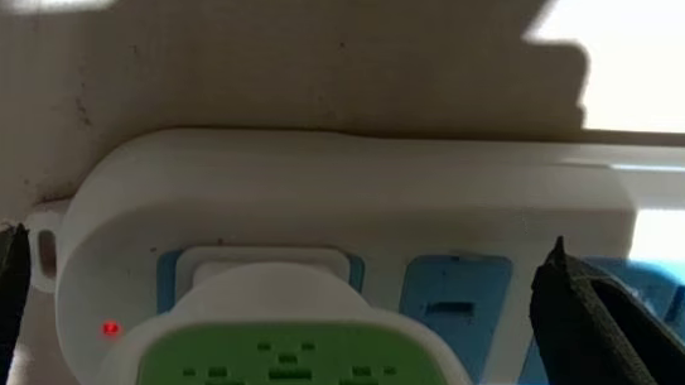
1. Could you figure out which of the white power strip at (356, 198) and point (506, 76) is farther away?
Looks like point (506, 76).
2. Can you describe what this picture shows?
A close view of a white power strip with blue socket areas and a lit red light, with a green and white device sitting over one socket and dark gripper fingers at the edges.
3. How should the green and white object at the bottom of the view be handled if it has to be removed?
Grip it firmly by its white sides and pull it straight out, keeping the gripper away from any exposed socket openings.
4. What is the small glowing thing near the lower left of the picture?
A red indicator light
